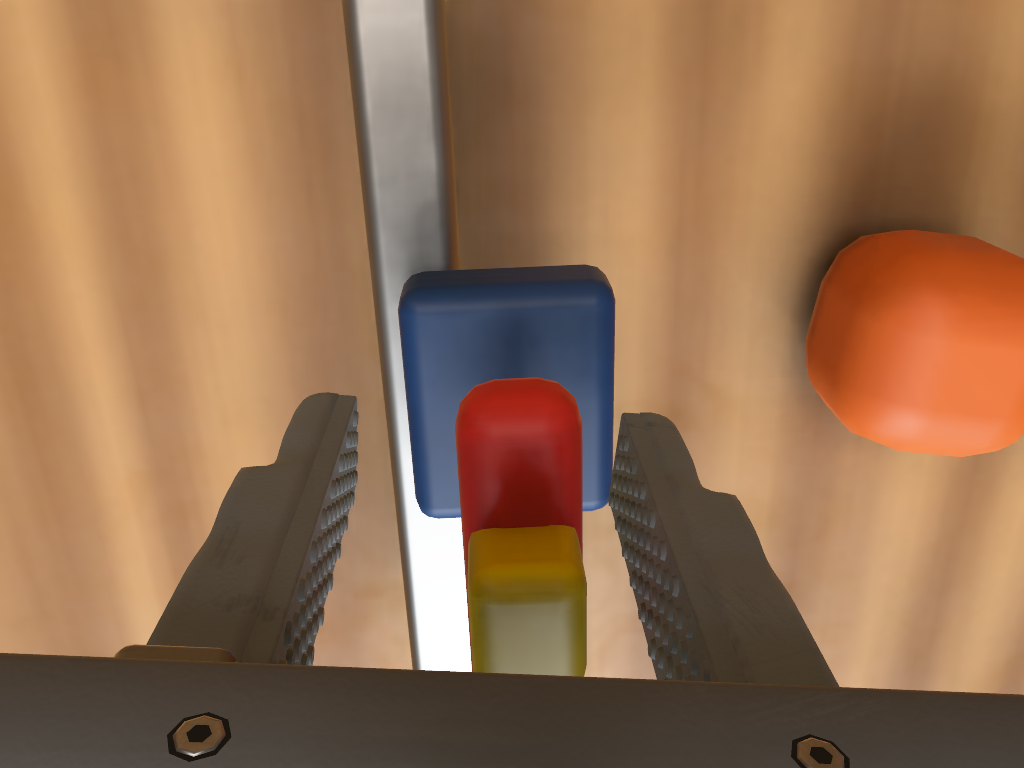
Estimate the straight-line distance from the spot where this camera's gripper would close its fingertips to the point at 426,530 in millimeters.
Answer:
56

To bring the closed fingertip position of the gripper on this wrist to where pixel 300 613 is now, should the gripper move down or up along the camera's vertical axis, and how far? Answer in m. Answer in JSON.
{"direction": "down", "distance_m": 0.017}

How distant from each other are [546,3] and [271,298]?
4.12 inches

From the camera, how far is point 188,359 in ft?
0.774

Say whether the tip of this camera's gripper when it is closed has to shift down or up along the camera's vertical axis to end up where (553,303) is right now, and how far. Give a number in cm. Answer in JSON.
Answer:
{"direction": "up", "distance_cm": 2.9}

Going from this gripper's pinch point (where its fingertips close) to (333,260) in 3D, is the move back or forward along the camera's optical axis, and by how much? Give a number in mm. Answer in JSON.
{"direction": "forward", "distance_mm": 63}

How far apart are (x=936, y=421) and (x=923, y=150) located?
75mm

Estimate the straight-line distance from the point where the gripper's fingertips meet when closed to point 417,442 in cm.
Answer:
2.3

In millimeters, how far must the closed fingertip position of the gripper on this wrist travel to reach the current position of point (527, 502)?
48

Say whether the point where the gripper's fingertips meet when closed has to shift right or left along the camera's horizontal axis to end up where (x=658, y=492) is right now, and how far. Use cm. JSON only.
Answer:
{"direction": "right", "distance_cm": 2.8}

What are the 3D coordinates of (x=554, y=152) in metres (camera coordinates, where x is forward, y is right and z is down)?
(0.217, 0.011, -0.060)

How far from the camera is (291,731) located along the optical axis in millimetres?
67

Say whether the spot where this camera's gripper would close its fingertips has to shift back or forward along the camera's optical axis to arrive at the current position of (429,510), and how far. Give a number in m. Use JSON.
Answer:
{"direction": "forward", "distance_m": 0.024}

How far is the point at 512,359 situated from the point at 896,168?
0.407 feet

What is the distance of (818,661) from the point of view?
0.099 m

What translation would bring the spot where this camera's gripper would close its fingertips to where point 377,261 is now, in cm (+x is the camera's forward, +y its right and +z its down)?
(2.0, -2.5, -3.9)

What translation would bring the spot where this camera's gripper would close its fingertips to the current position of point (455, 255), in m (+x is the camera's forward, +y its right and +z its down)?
(0.021, -0.008, -0.041)

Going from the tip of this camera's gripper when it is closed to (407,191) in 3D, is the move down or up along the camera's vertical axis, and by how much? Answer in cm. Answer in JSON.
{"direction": "up", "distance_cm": 5.3}

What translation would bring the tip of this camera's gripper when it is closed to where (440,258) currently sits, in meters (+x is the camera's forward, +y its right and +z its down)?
(0.019, -0.011, -0.040)

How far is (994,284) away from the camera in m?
0.187
